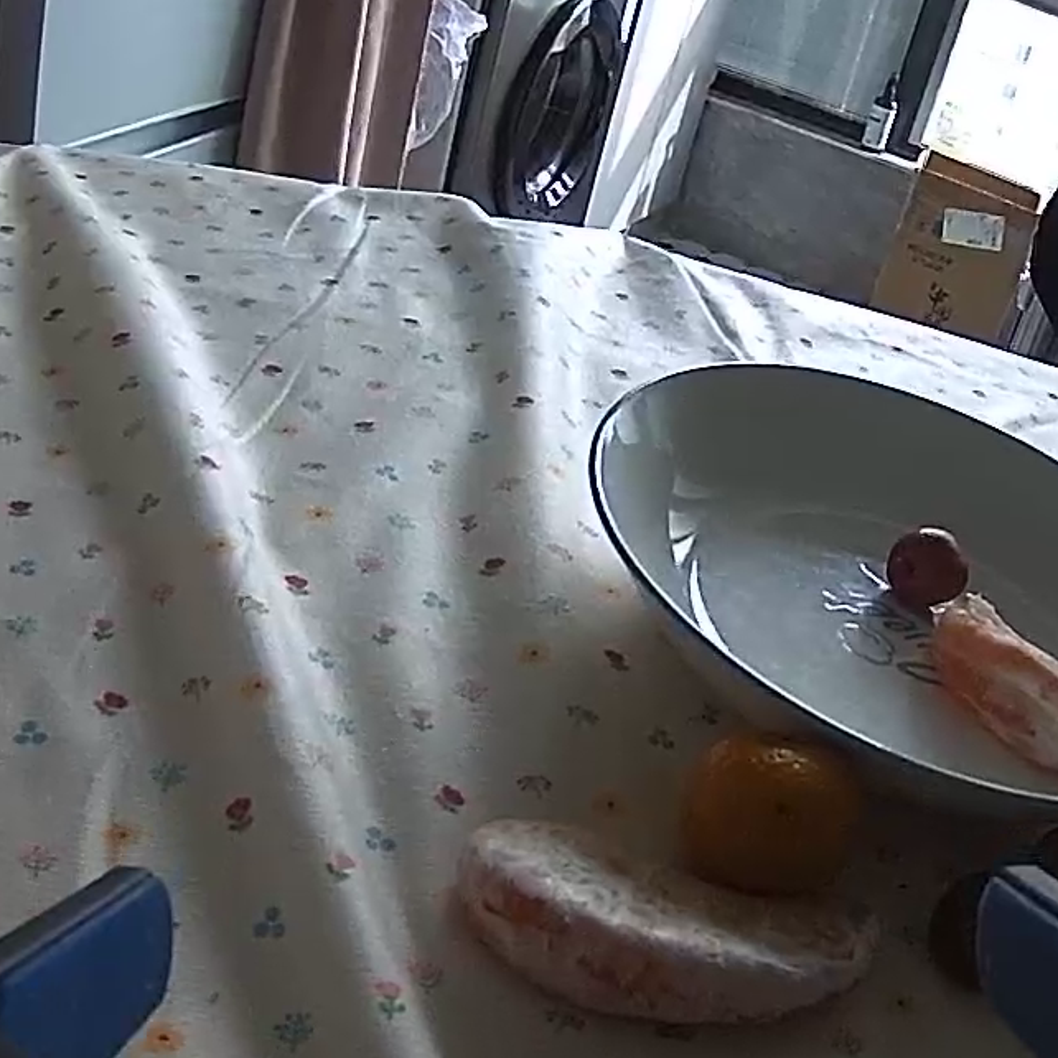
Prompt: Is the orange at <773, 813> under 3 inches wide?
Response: Yes.

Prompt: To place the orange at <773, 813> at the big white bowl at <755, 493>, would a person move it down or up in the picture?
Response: Up.

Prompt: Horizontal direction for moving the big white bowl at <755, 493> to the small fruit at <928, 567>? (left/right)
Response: Right.

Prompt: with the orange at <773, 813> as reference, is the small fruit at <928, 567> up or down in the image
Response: Up.

